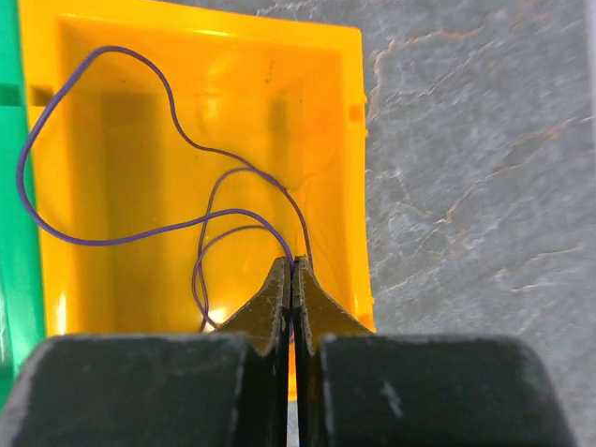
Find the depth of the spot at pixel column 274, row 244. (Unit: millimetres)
Maybe 220 millimetres.

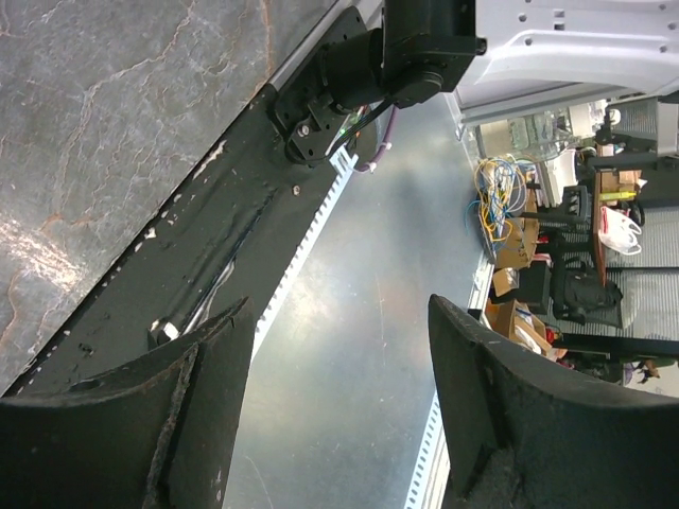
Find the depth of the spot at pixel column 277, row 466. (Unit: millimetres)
Maybe 346 millimetres.

